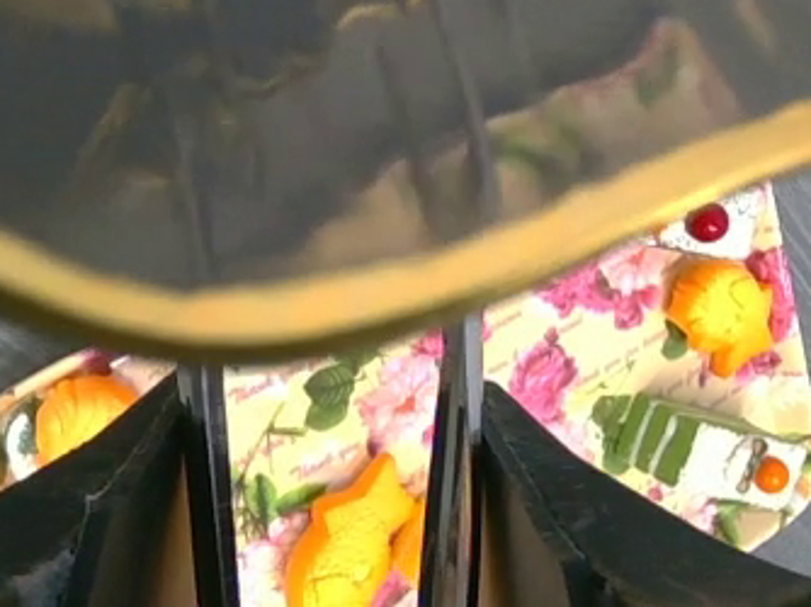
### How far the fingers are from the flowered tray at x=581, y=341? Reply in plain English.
About 22.0 cm from the flowered tray.

